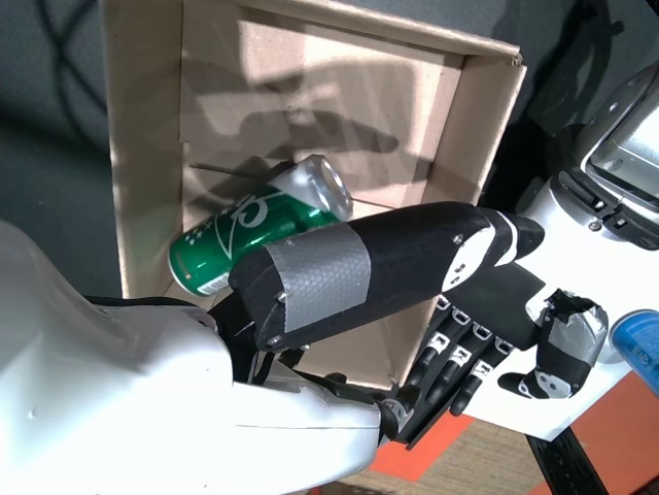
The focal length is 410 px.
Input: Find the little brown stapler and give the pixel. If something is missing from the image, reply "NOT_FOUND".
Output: NOT_FOUND
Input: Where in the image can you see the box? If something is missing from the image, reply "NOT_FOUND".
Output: (143, 156)
